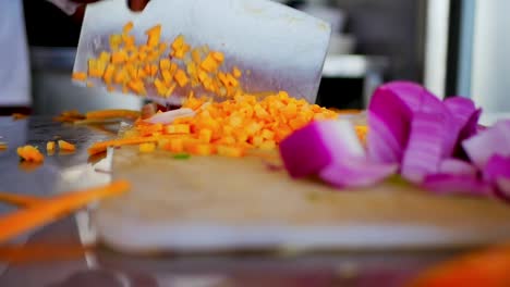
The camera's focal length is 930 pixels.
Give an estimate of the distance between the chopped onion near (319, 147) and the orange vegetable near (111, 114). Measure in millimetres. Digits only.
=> 420
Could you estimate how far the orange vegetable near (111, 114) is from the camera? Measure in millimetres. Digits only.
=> 937
